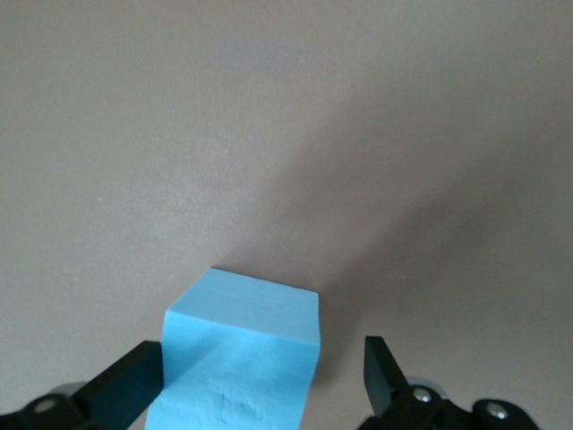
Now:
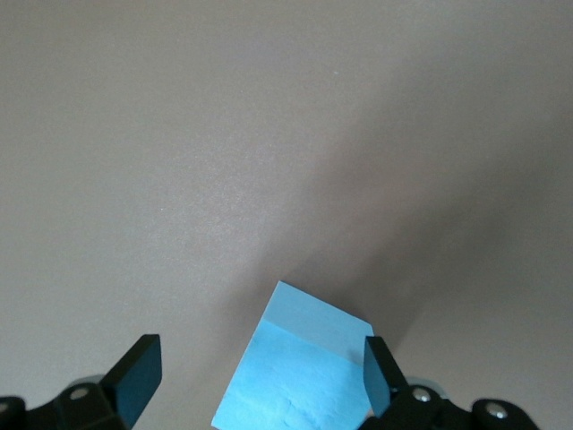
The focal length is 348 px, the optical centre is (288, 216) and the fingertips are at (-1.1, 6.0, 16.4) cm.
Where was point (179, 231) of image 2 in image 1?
[118, 225]
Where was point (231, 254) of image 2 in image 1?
[175, 254]
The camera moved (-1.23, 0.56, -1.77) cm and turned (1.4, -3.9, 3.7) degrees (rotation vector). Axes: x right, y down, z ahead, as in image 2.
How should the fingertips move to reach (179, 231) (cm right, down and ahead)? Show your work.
In image 1: (118, 225)
Lens distortion: small
Corrected for the turn = (118, 225) rotated by (-1.4, 3.9, -3.7) degrees = (147, 243)
Disparity in x = 147 - 179 = -32 px
Pixels from centre = 147 - 288 = -141 px
Depth = (focal length * move right - pixels from centre * move ahead) / disparity = (348 * (-1.23) - (-141) * (-1.77)) / (-32) = (-428.04 - 249.57) / (-32) = -677.61 / (-32) = 21.2 cm
Right of the camera = (x - centre x) * depth / focal length = (179 - 288) * 21.2 / 348 = -6.6 cm
Down from the camera = (y - centre y) * depth / focal length = (231 - 216) * 21.2 / 348 = 0.9 cm
Offset = (right, down, depth) - fingertips = (-6.6, 0.9, 21.2) - (-1.1, 6.0, 16.4) = (-5.5, -5.1, 4.8) cm
If I closed now, would that point be between the fingertips? no
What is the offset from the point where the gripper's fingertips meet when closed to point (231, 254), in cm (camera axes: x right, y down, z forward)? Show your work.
In image 1: (175, 254)
Lens distortion: small
Corrected for the turn = (175, 254) rotated by (-1.4, 3.9, -3.7) degrees = (203, 268)
Disparity in x = 203 - 231 = -28 px
Pixels from centre = 203 - 288 = -85 px
Depth = (focal length * move right - pixels from centre * move ahead) / disparity = (348 * (-1.23) - (-85) * (-1.77)) / (-28) = (-428.04 - 150.45) / (-28) = -578.49 / (-28) = 20.7 cm
Right of the camera = (x - centre x) * depth / focal length = (231 - 288) * 20.7 / 348 = -3.4 cm
Down from the camera = (y - centre y) * depth / focal length = (254 - 216) * 20.7 / 348 = 2.3 cm
Offset = (right, down, depth) - fingertips = (-3.4, 2.3, 20.7) - (-1.1, 6.0, 16.4) = (-2.3, -3.7, 4.3) cm
If I closed now, would that point be between the fingertips? no
